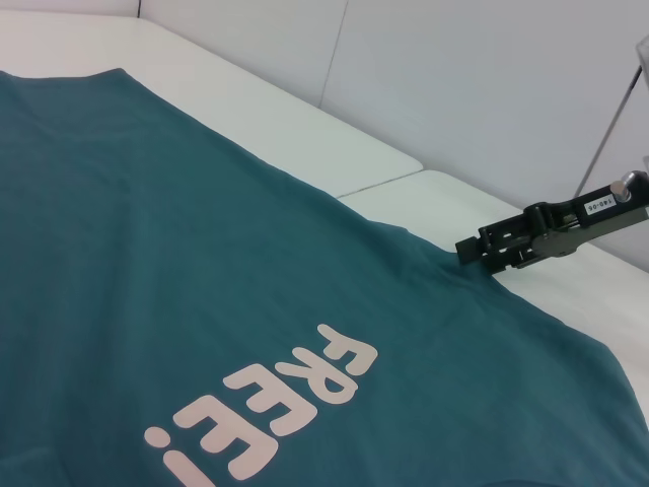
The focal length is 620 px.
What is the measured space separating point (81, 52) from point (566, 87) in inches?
24.07

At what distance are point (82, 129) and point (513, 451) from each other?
48.2 centimetres

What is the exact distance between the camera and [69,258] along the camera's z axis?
1.379 feet

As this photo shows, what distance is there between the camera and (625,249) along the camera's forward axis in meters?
0.73

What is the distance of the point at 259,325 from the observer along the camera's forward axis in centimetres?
41.6

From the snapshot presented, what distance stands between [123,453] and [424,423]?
0.18 metres

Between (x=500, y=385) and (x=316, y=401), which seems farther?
(x=500, y=385)

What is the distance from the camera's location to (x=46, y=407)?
1.012 feet

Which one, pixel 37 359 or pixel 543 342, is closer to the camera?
pixel 37 359

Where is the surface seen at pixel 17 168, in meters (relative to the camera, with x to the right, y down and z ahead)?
(-0.243, -0.063, 0.505)

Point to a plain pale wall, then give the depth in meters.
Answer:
(477, 71), 0.778 meters

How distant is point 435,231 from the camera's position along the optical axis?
647 mm

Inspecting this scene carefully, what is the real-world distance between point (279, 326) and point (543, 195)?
48.0 cm

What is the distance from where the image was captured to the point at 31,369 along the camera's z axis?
0.33 m

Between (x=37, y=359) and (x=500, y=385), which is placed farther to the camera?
(x=500, y=385)

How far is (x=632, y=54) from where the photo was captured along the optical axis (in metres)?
0.68

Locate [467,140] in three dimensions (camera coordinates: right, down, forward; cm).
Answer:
(19.6, -13.9, 80.8)

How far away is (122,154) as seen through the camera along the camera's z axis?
583mm
